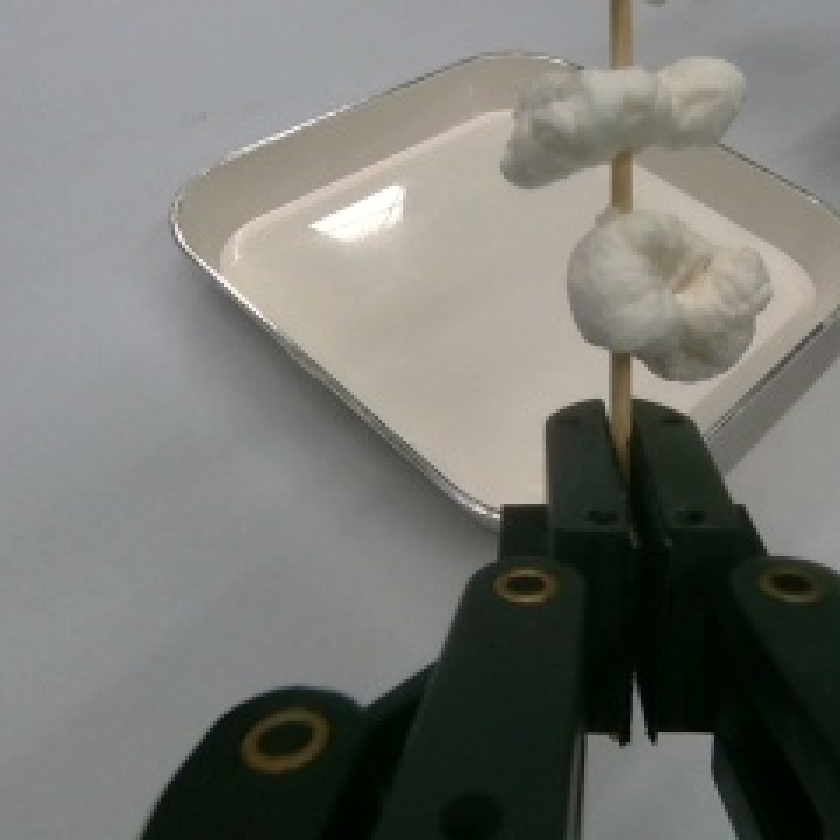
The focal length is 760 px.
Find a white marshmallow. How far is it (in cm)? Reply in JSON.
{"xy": [708, 299], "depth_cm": 8.8}
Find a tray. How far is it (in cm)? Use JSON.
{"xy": [358, 225], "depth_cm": 22.2}
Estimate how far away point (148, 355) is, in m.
0.187
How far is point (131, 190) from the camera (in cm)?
22.4
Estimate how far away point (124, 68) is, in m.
0.265
